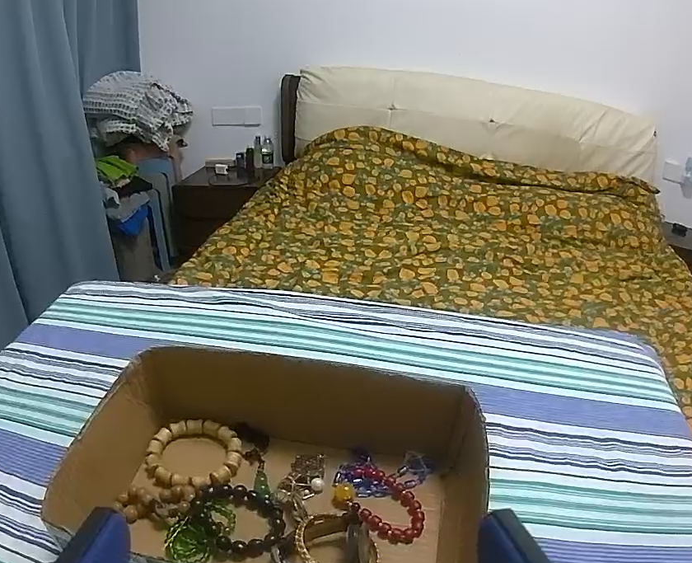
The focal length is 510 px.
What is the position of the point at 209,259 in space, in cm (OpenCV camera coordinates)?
(-39.6, -7.1, 144.6)

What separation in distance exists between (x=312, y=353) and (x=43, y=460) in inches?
12.56

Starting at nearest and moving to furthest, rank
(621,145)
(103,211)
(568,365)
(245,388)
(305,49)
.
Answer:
1. (245,388)
2. (568,365)
3. (103,211)
4. (621,145)
5. (305,49)

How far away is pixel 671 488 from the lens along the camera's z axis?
397 mm

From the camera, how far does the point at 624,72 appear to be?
1.988 m

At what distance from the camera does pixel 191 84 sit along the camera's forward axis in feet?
7.768

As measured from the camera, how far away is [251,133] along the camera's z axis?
2448 mm

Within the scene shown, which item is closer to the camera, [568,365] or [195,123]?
[568,365]

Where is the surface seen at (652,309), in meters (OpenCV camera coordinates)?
(0.951, 0.046, 1.359)

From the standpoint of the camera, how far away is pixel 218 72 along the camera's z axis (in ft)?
7.621

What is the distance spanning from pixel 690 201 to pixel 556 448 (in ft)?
8.001

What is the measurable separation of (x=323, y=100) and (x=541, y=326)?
1.781m

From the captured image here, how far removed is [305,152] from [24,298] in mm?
1309

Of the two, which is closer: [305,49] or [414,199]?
[414,199]

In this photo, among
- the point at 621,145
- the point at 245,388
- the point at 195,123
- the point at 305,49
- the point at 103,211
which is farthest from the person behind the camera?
the point at 195,123

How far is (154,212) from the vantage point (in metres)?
2.220

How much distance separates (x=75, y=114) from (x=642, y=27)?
2481 millimetres

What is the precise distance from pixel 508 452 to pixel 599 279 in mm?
1294

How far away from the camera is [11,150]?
1.420 meters

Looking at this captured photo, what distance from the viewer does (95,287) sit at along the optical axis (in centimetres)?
71.6

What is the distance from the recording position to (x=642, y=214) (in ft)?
6.214

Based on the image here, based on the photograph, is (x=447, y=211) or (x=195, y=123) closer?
(x=447, y=211)

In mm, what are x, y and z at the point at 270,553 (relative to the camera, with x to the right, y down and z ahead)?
(-54, 199, 332)
